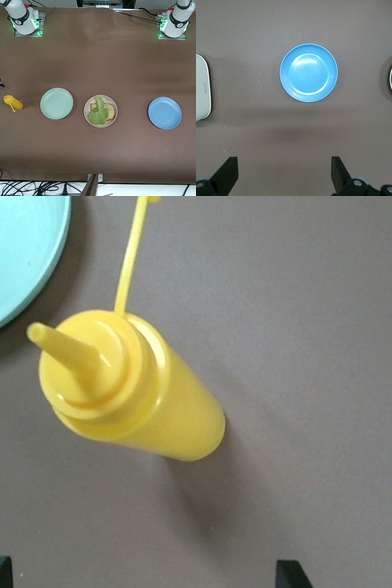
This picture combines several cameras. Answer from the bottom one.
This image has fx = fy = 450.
The three-part move needed to put the fingertips on the bottle at (128, 385) is one centimetre left, seven centimetres up and one centimetre back.
